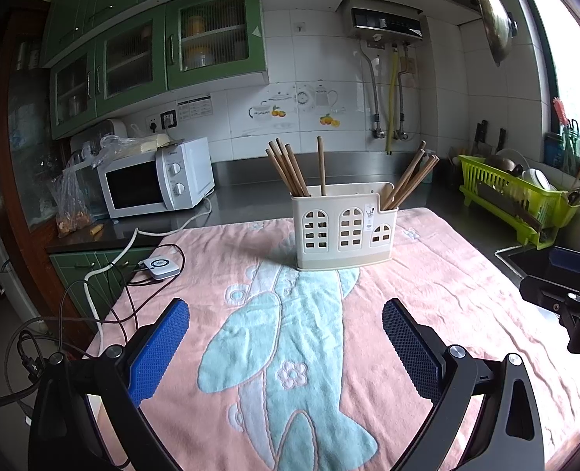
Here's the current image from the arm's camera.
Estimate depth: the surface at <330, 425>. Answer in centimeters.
19.2

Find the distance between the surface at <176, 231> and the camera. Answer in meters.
0.645

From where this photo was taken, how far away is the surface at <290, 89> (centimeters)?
97.8

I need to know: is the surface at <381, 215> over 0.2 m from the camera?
Yep

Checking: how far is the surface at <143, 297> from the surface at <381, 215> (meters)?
0.469

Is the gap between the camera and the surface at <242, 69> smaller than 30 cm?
Nope

